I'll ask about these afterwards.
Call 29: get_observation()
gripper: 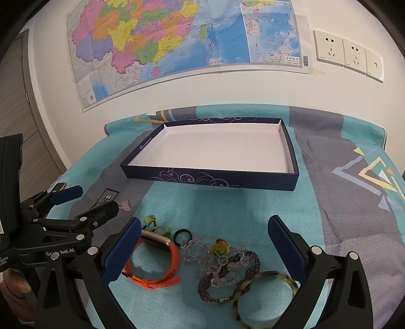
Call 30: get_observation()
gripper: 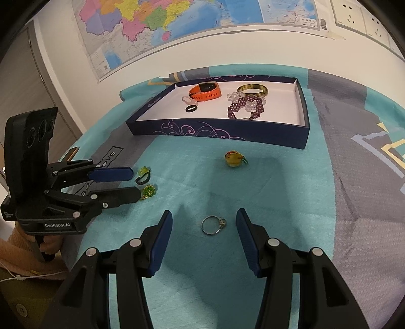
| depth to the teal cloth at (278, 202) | 123 mm |
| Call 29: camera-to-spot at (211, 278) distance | 126 mm |
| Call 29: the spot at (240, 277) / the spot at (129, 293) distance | 120 mm |
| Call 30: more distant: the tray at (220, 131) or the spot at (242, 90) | the spot at (242, 90) |
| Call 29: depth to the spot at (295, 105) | 328 mm |
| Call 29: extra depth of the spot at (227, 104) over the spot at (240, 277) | 266 mm |
